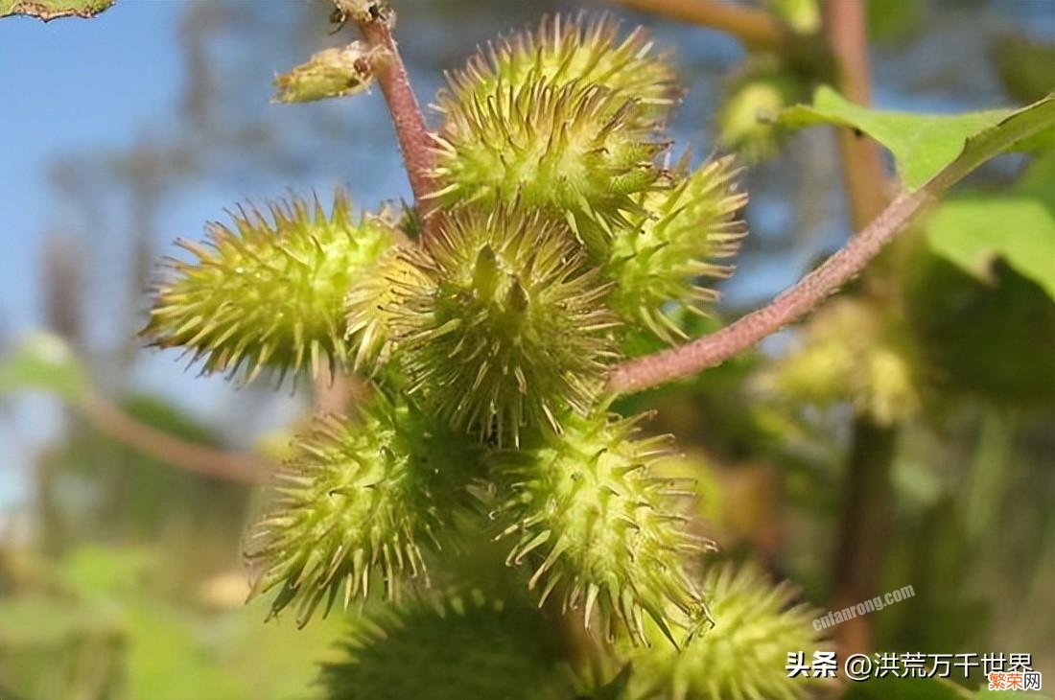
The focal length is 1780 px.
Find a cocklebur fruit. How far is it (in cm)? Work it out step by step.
Position in the image: (268, 288)
Edge pixels: (154, 342), (390, 229)
Span in the image = √((390 − 154)² + (342 − 229)²) = 262 px
True span ≈ 2.2 cm
Distance from the camera = focal length × true span / span in the image = 1780 × 2.2 / 262 = 14.9 cm
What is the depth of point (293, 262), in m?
0.146
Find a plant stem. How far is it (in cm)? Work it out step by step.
Position in the image: (776, 308)
Edge pixels: (611, 390), (930, 198)
Span in the image = √((930 − 611)² + (390 − 198)²) = 372 px
True span ≈ 3.1 cm
Distance from the camera = focal length × true span / span in the image = 1780 × 3.1 / 372 = 14.8 cm
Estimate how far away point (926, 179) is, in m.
0.159
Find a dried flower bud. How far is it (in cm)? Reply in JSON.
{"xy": [327, 75], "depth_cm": 13.9}
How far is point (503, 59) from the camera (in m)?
0.153
